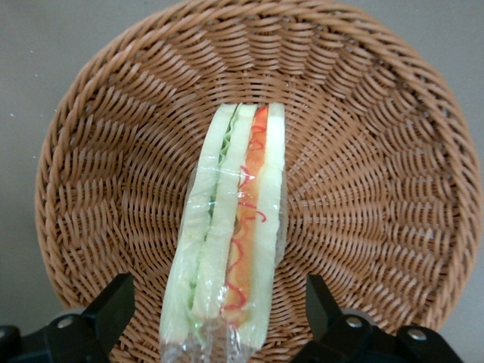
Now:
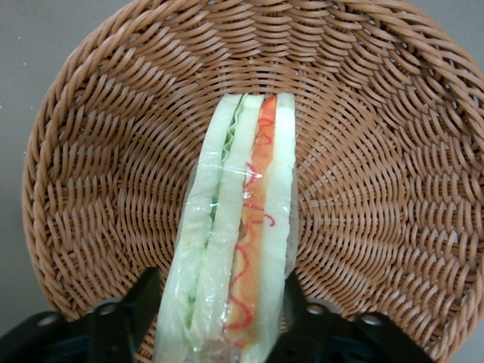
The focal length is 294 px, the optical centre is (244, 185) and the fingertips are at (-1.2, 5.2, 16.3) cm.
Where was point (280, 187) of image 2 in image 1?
[271, 188]
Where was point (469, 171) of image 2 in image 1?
[440, 173]
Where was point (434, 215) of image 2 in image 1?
[412, 214]
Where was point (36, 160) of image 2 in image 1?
[49, 164]
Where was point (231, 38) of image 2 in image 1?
[226, 53]
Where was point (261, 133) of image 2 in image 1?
[254, 139]
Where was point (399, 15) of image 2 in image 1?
[376, 36]
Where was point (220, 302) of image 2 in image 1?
[218, 285]
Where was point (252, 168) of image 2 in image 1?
[246, 170]
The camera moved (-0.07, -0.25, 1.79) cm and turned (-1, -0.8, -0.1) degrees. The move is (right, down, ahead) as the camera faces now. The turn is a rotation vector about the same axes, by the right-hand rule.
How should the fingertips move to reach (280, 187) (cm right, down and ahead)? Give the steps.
Match in image 1: (271, 188)
Lens distortion: small
With the camera's turn undone = (271, 188) rotated by (1, 0.8, 0.1) degrees = (275, 183)
Disparity in x = 275 - 280 = -5 px, too small to triangulate
Estimated depth ~ 14.5 cm
Right of the camera = (x - centre x) * depth / focal length = (280 - 244) * 14.5 / 294 = 1.8 cm
Down from the camera = (y - centre y) * depth / focal length = (187 - 185) * 14.5 / 294 = 0.1 cm
Offset = (right, down, depth) - fingertips = (1.8, 0.1, 14.5) - (-1.2, 5.2, 16.3) = (3.0, -5.1, -1.8) cm
Is that point where the fingertips would close? no
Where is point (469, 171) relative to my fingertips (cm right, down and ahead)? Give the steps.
Match in image 1: (440, 173)
Lens distortion: small
With the camera's turn undone = (440, 173) rotated by (1, 0.8, 0.1) degrees = (446, 168)
Disparity in x = 446 - 469 = -23 px
Pixels from centre = 446 - 244 = 202 px
Depth = (focal length * move right - pixels from centre * move ahead) / disparity = (294 * (-0.07) - 202 * 1.79) / (-23) = (-20.58 - 361.58) / (-23) = -382.16 / (-23) = 16.6 cm
Right of the camera = (x - centre x) * depth / focal length = (469 - 244) * 16.6 / 294 = 12.7 cm
Down from the camera = (y - centre y) * depth / focal length = (171 - 185) * 16.6 / 294 = -0.8 cm
Offset = (right, down, depth) - fingertips = (12.7, -0.8, 16.6) - (-1.2, 5.2, 16.3) = (13.9, -6.0, 0.3) cm
Is that point where the fingertips would close? no
